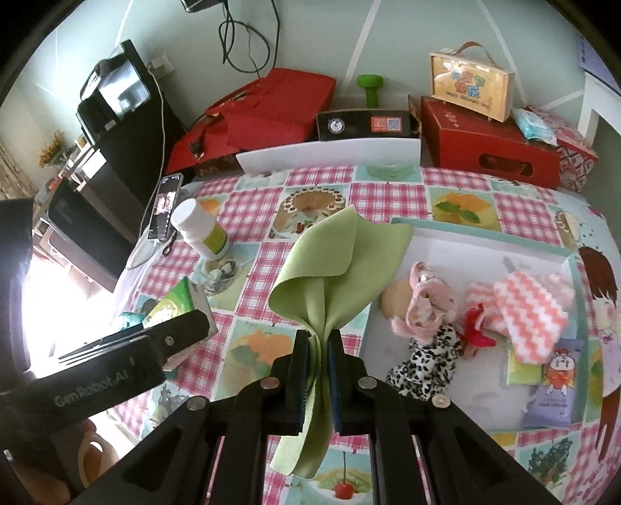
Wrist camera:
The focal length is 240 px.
From the camera's point of view, is the point at (378, 241) or the pink plush toy located at (423, 306) farther away? the pink plush toy located at (423, 306)
Find the depth of the point at (177, 310). Report lengths in centimetres. 14.4 cm
Guess how far the pack located at (175, 306) is from the lens. Report lengths in centimetres. 14.7 cm
Give the depth of the light green cloth located at (341, 256) relative to the camera. Report lengths in centimetres. 12.2 cm
Does the point at (180, 179) or the point at (134, 373) sit farther from the camera? the point at (180, 179)
Please tell me the depth of the point at (120, 175) as seen from the camera. Report lengths in centimetres. 49.9 cm
How far does the camera sit from the point at (378, 243), in centimetres? 13.5 cm
